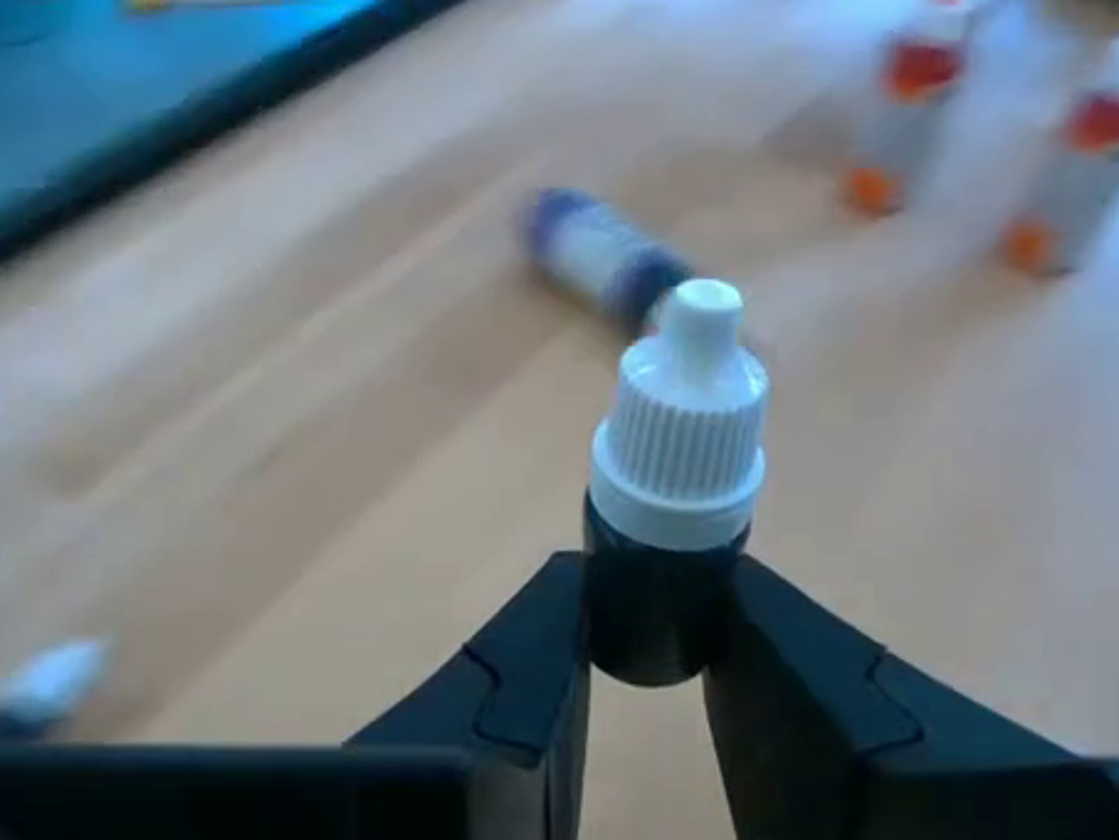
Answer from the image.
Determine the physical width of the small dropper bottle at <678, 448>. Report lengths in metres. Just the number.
0.017
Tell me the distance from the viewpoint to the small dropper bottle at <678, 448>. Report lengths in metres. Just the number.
0.079
